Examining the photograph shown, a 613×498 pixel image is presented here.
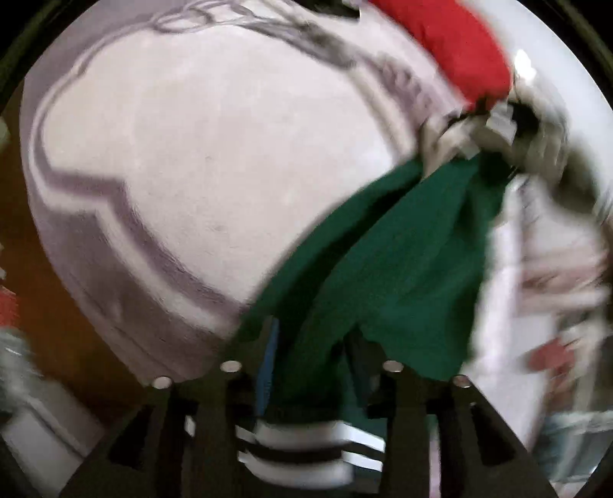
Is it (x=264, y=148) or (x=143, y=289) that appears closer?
(x=143, y=289)

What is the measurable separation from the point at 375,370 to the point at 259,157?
19.2 cm

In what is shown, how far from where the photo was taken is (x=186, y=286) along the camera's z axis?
156mm

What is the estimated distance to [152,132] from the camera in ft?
0.482

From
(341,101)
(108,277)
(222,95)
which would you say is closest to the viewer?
(108,277)

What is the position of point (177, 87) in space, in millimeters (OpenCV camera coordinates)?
(-124, -165, 154)

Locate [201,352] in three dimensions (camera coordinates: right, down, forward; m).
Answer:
(-0.079, 0.068, 0.154)

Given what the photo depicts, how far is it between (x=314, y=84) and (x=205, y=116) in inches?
6.03

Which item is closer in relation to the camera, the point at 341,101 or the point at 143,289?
the point at 143,289

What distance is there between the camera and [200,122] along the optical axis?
0.169m

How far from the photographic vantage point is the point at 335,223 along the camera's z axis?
0.688ft

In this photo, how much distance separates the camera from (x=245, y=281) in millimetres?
176

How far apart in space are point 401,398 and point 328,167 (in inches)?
8.48

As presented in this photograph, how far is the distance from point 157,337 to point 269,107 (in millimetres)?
235

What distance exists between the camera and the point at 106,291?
0.127m

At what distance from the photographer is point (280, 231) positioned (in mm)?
196

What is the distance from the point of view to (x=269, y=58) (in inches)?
8.35
